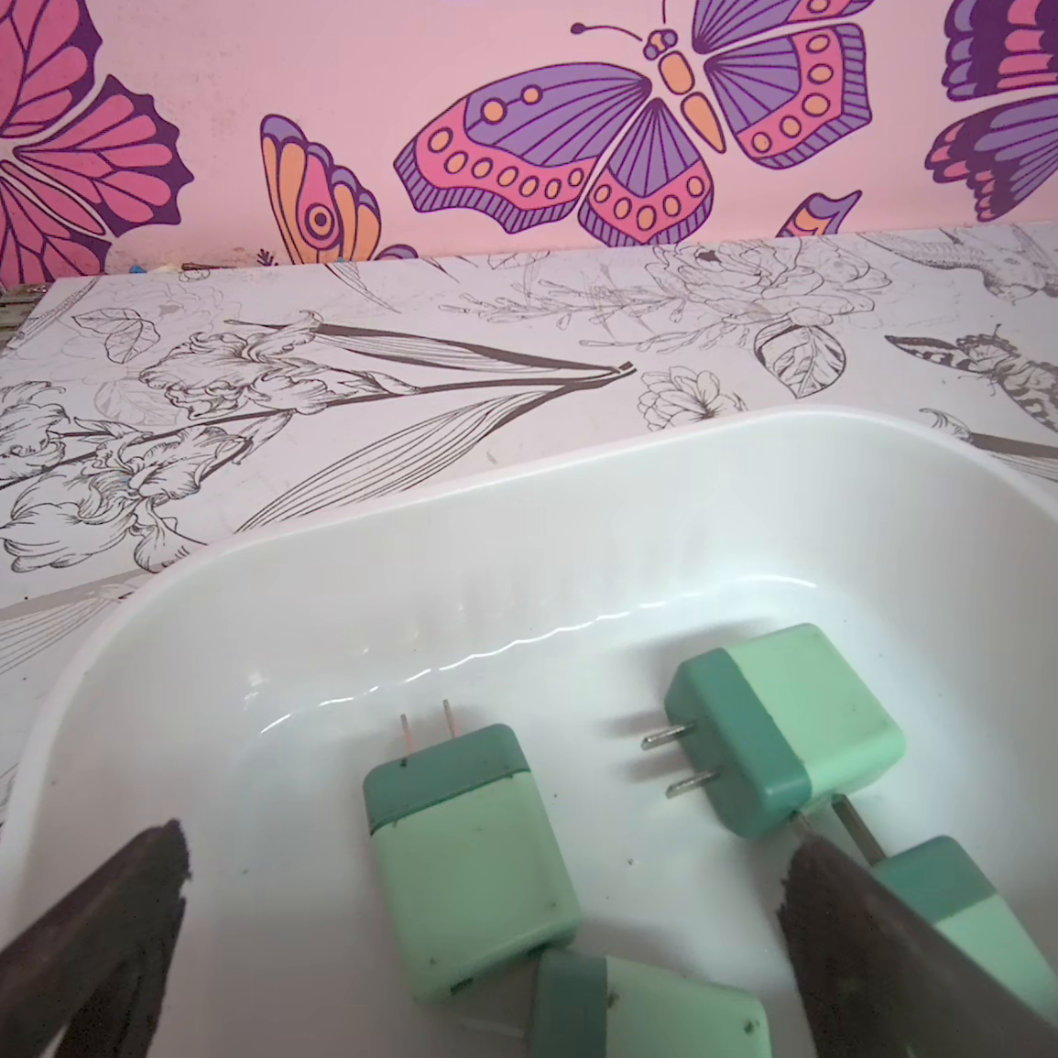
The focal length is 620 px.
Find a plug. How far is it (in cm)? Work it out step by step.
Location: (481, 897)
Opposite edges: (379, 873), (545, 813)
Size in the image = √((545 - 379)² + (873 - 813)²) = 177 px
True size ≈ 4.0 cm
Depth = focal length · true size / size in the image = 620 · 4.0 / 177 = 14.0 cm
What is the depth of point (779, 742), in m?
0.158
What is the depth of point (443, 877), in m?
0.140
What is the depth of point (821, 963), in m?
0.093
